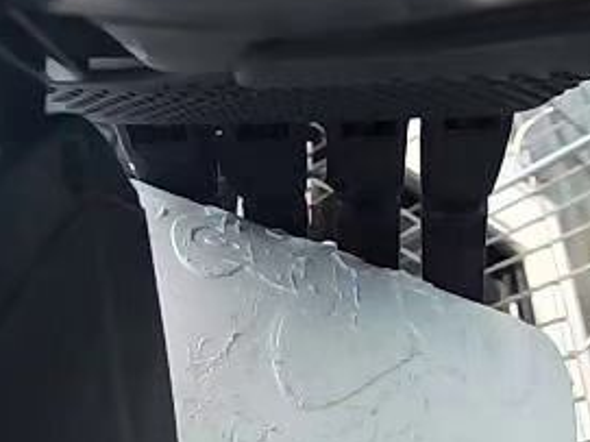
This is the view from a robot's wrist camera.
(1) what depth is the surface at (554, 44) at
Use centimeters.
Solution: Approx. 6.5 centimetres
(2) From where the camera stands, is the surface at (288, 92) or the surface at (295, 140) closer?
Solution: The surface at (288, 92)
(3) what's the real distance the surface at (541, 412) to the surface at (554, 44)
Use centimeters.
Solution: Approx. 8.2 centimetres
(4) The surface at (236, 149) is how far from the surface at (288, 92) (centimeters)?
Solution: Approx. 3.7 centimetres
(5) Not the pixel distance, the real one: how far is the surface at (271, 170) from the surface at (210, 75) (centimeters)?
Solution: Approx. 4.4 centimetres
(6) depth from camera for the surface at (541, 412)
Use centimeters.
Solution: Approx. 12.4 centimetres
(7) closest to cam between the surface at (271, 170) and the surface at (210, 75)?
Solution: The surface at (210, 75)
